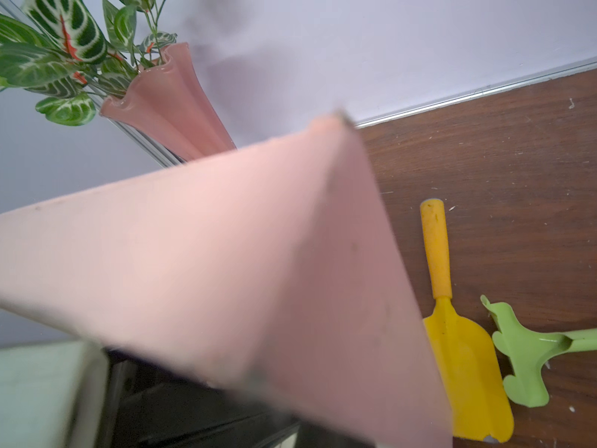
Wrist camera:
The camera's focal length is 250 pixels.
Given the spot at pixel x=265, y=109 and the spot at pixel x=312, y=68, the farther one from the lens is the spot at pixel x=265, y=109.
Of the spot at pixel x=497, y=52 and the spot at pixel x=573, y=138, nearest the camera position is the spot at pixel x=573, y=138.
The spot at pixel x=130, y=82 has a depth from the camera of 13.4 inches.
